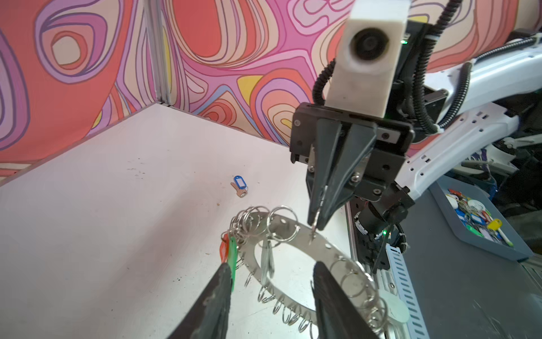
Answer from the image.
Q: Does reaching the blue plastic tag at pixel (240, 185) mean moving the hand left or right?
A: The answer is left.
Q: I need the approach-axis distance from the fingertips to the blue plastic tag at pixel (240, 185). Roughly is fine.
A: It's 364 mm.
